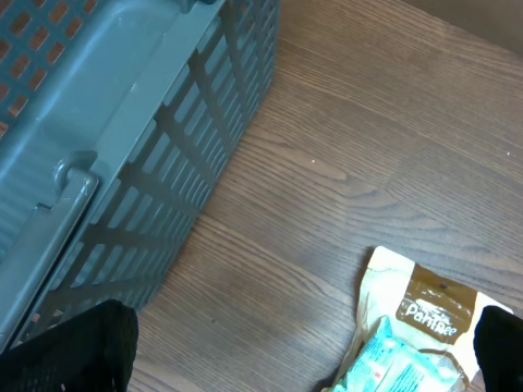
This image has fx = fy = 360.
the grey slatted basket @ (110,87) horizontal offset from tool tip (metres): left: 0.23
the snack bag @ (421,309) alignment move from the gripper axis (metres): right: 0.12, down: 0.18
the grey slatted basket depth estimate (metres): 0.42
